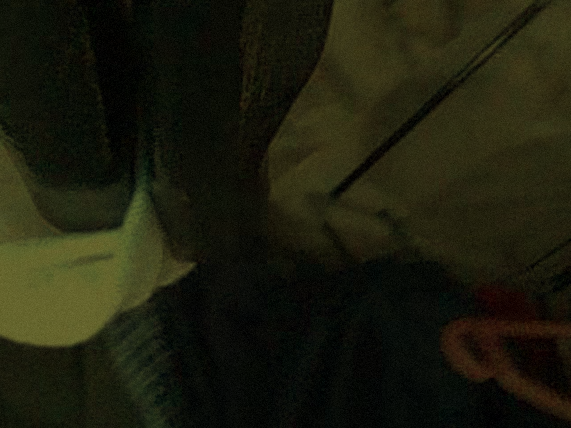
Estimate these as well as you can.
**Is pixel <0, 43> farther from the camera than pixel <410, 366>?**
no

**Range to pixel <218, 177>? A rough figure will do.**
approximately 7 cm

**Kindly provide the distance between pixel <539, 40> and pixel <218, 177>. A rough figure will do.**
approximately 114 cm

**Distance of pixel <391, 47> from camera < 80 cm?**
no

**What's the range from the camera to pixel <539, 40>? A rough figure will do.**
approximately 112 cm

